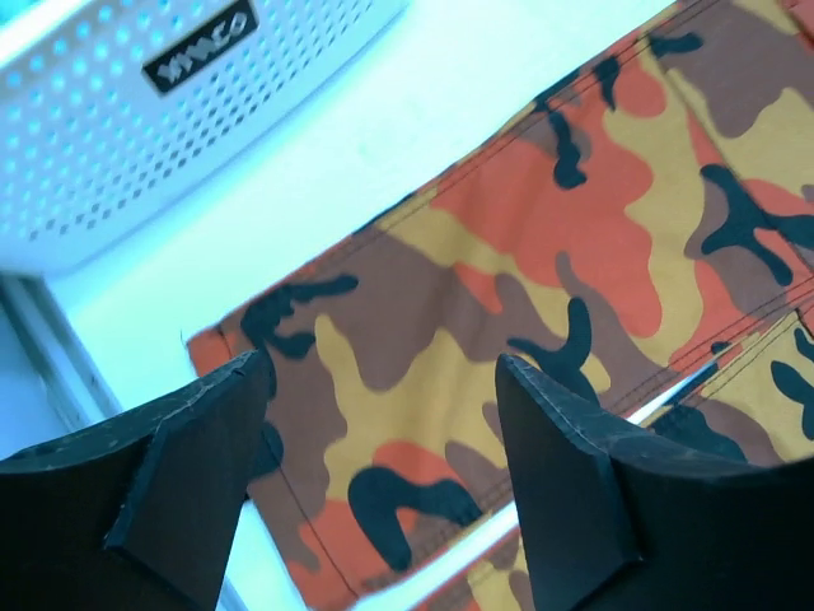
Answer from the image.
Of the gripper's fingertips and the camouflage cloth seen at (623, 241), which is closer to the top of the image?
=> the camouflage cloth seen at (623, 241)
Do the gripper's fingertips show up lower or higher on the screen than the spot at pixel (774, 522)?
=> higher
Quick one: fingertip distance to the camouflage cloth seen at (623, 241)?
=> 22.7 cm
